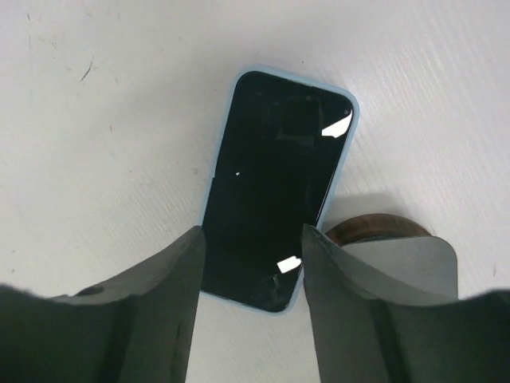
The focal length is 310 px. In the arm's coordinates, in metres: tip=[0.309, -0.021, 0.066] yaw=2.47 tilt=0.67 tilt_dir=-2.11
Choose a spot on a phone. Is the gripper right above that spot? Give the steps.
Phone: at (291, 124)
Spot straight below the gripper: (261, 207)
Error right in the image ~ 0.017 m
Error up in the image ~ 0.051 m
Image right, in the arm's axes = (cos(yaw), sin(yaw)) = (cos(2.47), sin(2.47)) = (-0.783, 0.622)
Image up, in the arm's axes = (-sin(yaw), cos(yaw)) = (-0.622, -0.783)
Move = error right * image right + error up * image up = 0.017 * (-0.783, 0.622) + 0.051 * (-0.622, -0.783) = (-0.045, -0.029) m
Goal = tip + move = (0.309, -0.021) + (-0.045, -0.029) = (0.264, -0.050) m
Length of the move = sqrt((-0.045)**2 + (-0.029)**2) = 0.054 m
Lined up (within 0.02 m)? 0.054 >= 0.02, so no
